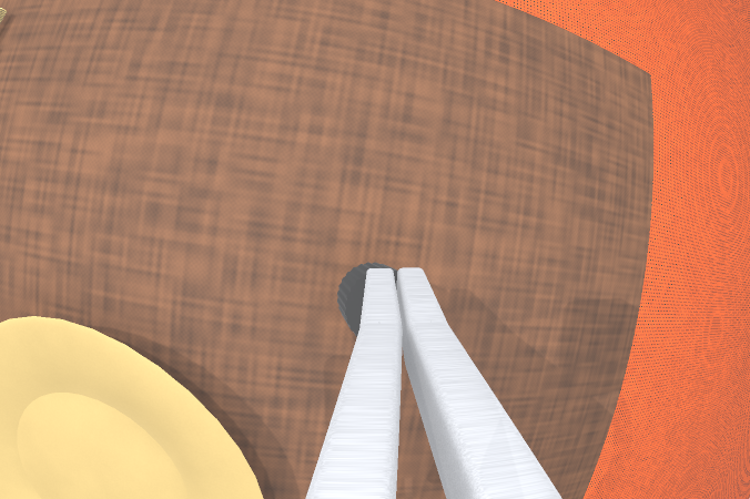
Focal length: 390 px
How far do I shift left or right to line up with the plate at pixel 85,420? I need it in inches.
Laterally, the plate at pixel 85,420 lies away from the gripper tips by 4.8in to the left.
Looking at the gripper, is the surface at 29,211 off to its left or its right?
Aligning the TCP with the surface at 29,211 requires a shift to the left.
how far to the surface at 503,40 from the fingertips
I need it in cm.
The Euclidean distance from the gripper fingertips to the surface at 503,40 is 12.1cm.
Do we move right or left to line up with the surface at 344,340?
Compared with the jaws, the surface at 344,340 is off to the left.
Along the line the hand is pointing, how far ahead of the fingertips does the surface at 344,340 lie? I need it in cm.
The remaining forward travel before the fingers are even with the surface at 344,340 is 1.8cm.
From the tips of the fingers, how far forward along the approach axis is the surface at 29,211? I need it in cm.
Measured along the approach axis, the fingertips are short of the surface at 29,211 by 1.4cm.
